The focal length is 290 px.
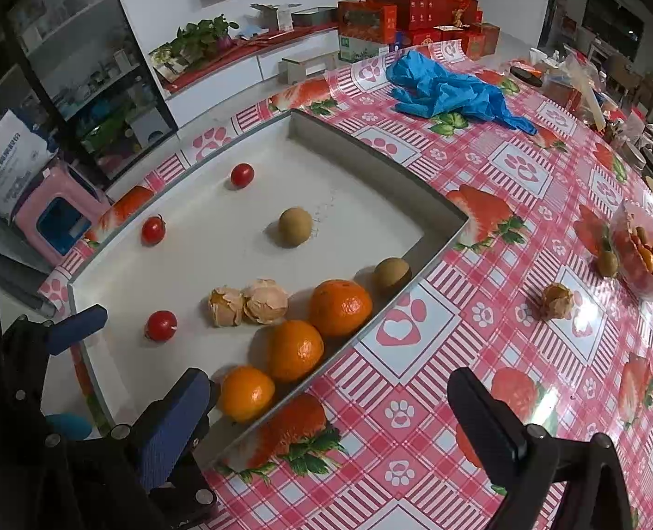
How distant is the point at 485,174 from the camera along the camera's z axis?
0.254 metres

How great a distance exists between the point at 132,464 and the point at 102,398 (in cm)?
15.0

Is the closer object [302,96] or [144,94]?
[302,96]

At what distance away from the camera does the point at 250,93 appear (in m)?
1.355

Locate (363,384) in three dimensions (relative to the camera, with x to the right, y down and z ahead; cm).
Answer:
(2.4, 7.7, 17.1)

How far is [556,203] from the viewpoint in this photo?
0.233 meters

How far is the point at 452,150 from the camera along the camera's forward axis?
0.273 metres

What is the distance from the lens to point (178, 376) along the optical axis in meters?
0.176

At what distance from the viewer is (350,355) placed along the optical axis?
0.182 meters

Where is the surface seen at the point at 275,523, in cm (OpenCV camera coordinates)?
(-3.4, 16.8, 12.6)

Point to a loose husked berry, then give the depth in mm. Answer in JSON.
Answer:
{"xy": [557, 300], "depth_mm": 161}

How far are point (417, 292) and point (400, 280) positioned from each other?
30mm

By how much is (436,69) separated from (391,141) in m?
0.212

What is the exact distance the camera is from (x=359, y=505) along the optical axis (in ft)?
0.430

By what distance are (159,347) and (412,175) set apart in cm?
23.9

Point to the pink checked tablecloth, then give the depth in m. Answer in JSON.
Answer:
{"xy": [427, 344], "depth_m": 0.180}

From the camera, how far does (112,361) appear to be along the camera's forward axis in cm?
18.2

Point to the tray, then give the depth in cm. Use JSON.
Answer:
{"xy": [224, 261], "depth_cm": 21.9}

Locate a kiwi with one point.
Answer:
[607, 263]

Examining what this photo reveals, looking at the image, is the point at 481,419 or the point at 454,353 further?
the point at 454,353

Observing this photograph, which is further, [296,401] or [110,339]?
[110,339]
